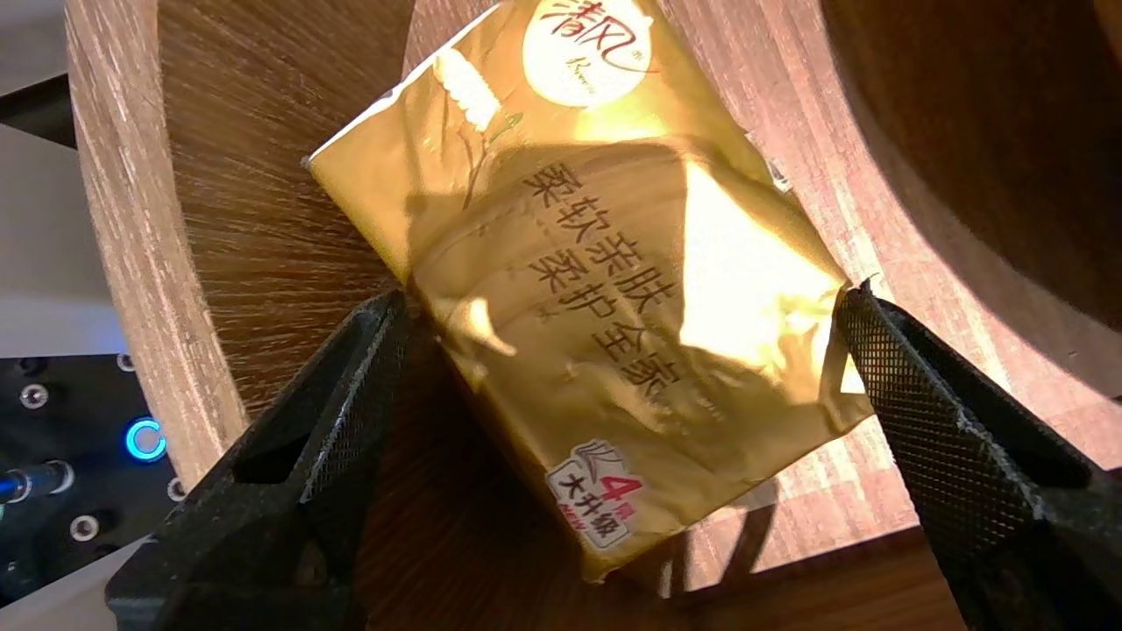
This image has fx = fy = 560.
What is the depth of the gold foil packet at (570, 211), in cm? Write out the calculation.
Actual size ≈ 12.5 cm
Edge pixels: (453, 38), (755, 484)
Apparent size = √((755 − 453)² + (484 − 38)²) = 539 px
Distance = focal length × actual size ÷ apparent size = 560 × 12.5 ÷ 539 = 13.0 cm
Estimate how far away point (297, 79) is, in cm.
15.3
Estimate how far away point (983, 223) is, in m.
0.169
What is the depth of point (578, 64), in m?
0.125
